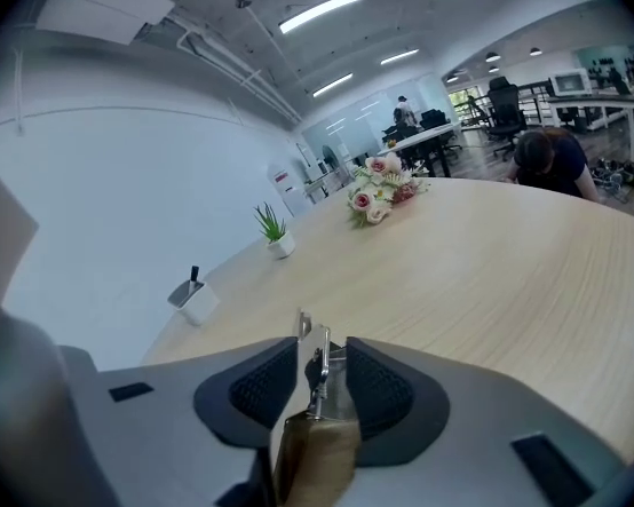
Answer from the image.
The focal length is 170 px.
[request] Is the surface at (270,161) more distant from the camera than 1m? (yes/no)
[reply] yes
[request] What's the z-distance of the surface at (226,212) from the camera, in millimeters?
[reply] 1344mm.
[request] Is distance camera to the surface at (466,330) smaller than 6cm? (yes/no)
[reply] no
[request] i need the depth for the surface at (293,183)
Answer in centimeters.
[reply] The camera is 242.3cm from the surface at (293,183).
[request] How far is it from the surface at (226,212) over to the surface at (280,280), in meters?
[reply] Approximately 1.307m.
